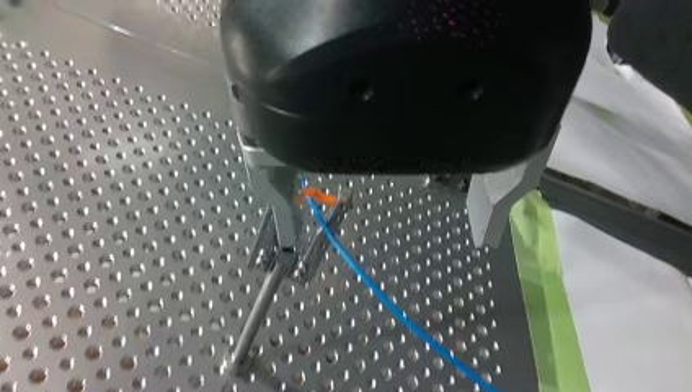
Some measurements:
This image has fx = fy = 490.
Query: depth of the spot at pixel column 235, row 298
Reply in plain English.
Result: Close to 341 mm.
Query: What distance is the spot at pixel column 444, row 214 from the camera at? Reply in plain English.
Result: About 475 mm from the camera.
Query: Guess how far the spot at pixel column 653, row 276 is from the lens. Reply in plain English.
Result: That's 537 mm.
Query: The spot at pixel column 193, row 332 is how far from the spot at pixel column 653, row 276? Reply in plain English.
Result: Around 479 mm, point to point.
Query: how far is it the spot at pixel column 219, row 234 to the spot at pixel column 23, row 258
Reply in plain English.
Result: About 122 mm, straight-line.
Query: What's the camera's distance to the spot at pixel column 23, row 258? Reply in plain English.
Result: The spot at pixel column 23, row 258 sits about 308 mm away.
